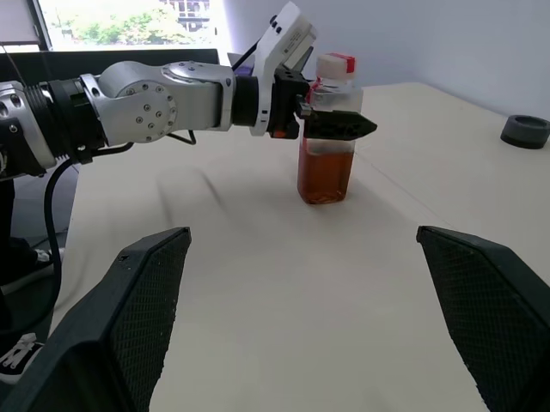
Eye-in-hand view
Compared with the spot at (278, 41), is the drink closer to the camera? Write 1 for yes and 0 for no.
0
Between the spot at (45, 116) and the spot at (172, 318), which is further from where the shot was taken?
The spot at (45, 116)
Locate a bottle and estimate the distance from the camera (millimeters).
(326, 142), 357 millimeters
How much distance separates the camera from the spot at (95, 85)?
About 272 millimeters
